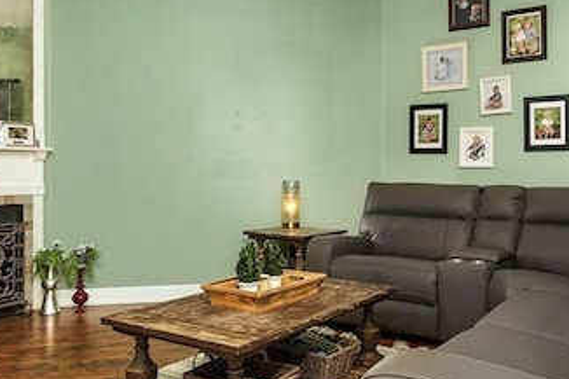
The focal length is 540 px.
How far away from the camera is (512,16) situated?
13.1ft

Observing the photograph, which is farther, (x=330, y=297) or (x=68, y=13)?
(x=68, y=13)

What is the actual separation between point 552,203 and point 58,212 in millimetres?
3449

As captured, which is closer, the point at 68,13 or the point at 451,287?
the point at 451,287

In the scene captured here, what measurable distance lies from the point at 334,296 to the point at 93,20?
9.66 ft

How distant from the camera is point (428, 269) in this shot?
3113mm

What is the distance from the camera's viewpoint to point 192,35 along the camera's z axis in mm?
4338

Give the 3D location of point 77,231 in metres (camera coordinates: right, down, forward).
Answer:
(-1.50, 0.31, 4.24)

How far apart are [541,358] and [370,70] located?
3358 mm

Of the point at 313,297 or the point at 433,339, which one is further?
the point at 433,339

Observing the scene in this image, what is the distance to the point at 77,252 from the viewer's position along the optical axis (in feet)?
13.5

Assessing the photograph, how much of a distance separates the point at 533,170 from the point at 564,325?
2.25m

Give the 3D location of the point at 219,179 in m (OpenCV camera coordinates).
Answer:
(-0.49, -0.08, 4.38)

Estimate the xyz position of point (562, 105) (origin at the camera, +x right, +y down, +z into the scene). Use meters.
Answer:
(2.06, -0.62, 3.79)

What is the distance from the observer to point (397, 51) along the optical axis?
4.55 metres

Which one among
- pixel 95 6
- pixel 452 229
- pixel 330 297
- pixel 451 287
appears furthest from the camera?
pixel 95 6

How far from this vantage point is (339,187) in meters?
4.53

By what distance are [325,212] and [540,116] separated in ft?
6.08

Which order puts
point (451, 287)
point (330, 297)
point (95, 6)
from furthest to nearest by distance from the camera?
point (95, 6) → point (451, 287) → point (330, 297)

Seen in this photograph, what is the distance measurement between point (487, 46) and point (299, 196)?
1.92 m

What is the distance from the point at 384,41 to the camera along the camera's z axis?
4611 millimetres

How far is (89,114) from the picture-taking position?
4.23 metres

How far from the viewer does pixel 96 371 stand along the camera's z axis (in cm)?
287
